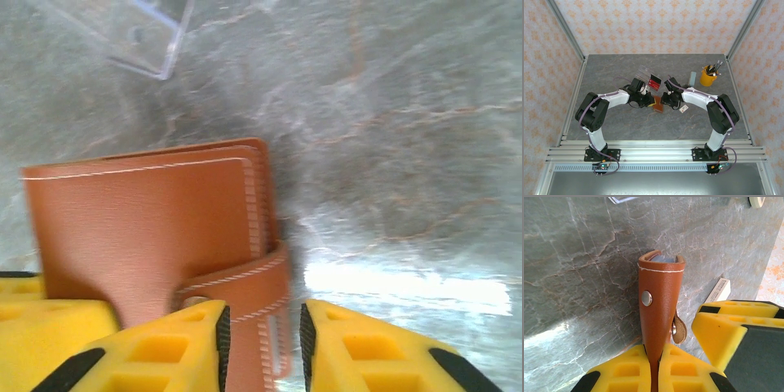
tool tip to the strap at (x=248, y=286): 1.5 centimeters.
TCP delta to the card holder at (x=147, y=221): 3.8 centimeters left; 1.9 centimeters up; 2.0 centimeters forward.
